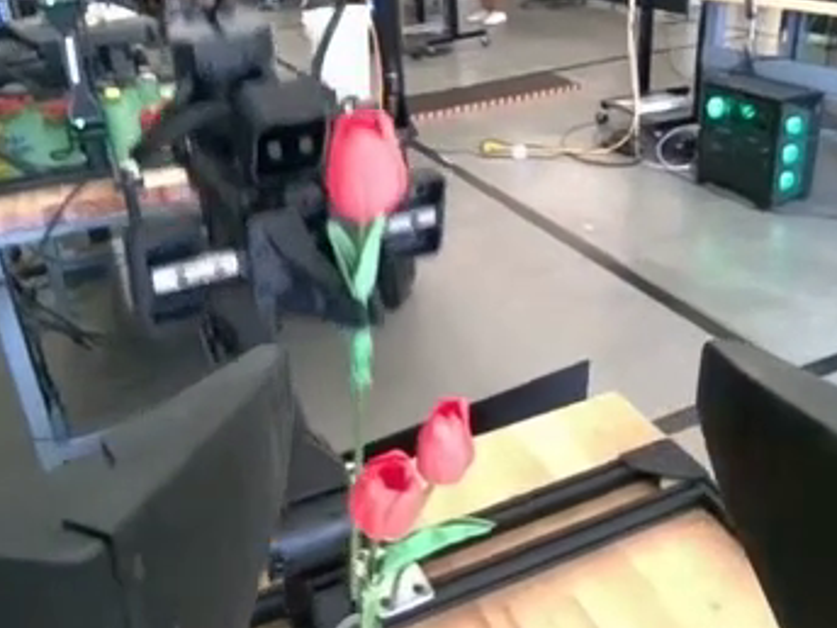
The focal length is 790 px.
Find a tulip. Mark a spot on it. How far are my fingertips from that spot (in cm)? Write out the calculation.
Where the fingertips would meet: pixel (486, 383), depth ~ 10.9 cm
Tulip: pixel (448, 427), depth ~ 38.3 cm
Forward = object depth - fingertip depth = 38.3 - 10.9 = 27.4 cm
Right of the fingertips ~ 0.8 cm
Down from the fingertips ~ 6.8 cm
Total distance = sqrt(forward**2 + right**2 + down**2) = sqrt(27.4**2 + 0.8**2 + 6.8**2) = 28.2 cm
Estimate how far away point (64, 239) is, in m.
2.905
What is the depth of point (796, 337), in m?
2.452
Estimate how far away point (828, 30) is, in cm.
324.5
